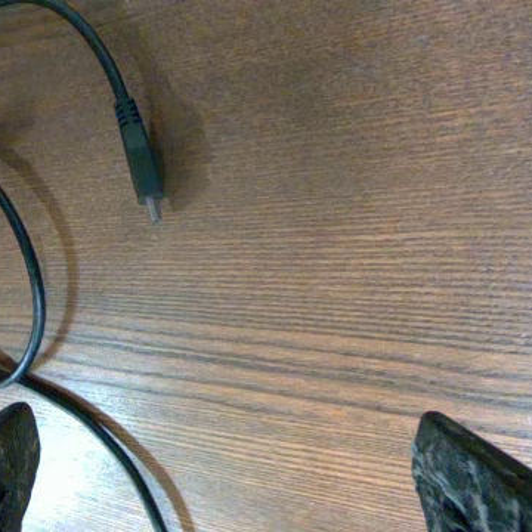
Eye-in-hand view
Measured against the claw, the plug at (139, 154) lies left.
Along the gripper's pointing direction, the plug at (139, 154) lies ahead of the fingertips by 12.7 centimetres.
